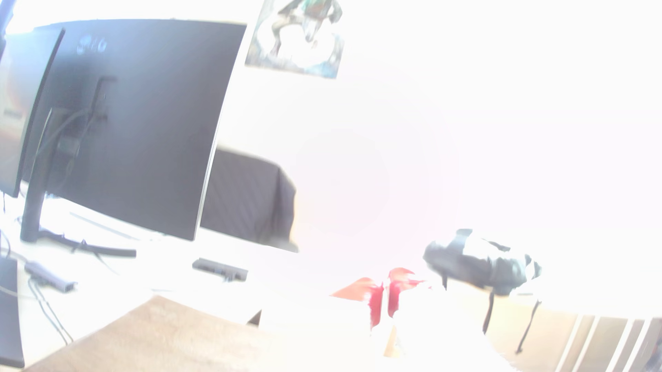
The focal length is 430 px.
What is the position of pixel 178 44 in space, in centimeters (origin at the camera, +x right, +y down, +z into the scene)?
(-26.9, -23.9, 58.6)

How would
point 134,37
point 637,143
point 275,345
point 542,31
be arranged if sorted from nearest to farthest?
point 275,345
point 134,37
point 637,143
point 542,31

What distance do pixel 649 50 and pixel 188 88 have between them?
2090 millimetres

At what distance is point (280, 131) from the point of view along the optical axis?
1.914 m

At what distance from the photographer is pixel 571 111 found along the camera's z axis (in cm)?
161.1

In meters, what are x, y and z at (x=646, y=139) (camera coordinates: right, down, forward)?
(1.402, -0.261, 1.491)

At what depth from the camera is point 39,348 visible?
298 mm

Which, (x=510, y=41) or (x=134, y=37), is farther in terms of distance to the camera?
(x=510, y=41)

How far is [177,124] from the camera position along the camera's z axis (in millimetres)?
590

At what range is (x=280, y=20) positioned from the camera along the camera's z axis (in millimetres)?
1895

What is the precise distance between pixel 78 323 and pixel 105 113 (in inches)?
14.06

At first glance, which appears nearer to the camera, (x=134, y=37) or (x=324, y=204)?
(x=134, y=37)

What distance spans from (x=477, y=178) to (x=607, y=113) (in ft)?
2.384

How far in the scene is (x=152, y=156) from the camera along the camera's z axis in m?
0.591

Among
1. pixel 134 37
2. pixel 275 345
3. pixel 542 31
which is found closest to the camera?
pixel 275 345

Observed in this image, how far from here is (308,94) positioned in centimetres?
189.6

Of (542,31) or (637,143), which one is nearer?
(637,143)

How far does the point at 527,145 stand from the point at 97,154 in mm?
1608

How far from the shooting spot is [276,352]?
0.520 meters

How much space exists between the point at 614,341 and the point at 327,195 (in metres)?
1.708

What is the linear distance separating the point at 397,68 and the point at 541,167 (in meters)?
0.774

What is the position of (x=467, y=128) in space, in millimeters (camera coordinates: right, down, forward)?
(508, -283, 1745)

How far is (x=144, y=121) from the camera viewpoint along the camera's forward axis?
58.8 cm
